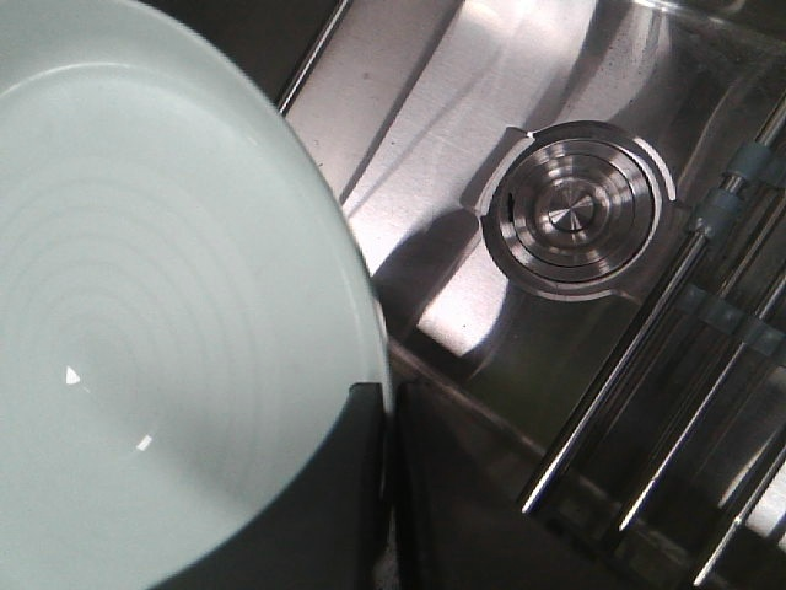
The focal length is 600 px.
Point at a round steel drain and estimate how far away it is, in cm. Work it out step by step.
Pixel: (574, 209)
Edge pixels: (528, 289), (620, 131)
Size in the image = √((620 − 528)² + (289 − 131)²) = 183 px
Actual size ≈ 13.0 cm
Distance from the camera = focal length × actual size / size in the image = 600 × 13.0 / 183 = 42.6 cm
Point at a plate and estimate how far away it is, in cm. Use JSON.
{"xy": [189, 320], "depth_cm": 14.8}
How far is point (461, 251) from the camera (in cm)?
46.7
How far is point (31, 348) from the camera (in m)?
0.165
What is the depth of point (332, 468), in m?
0.084
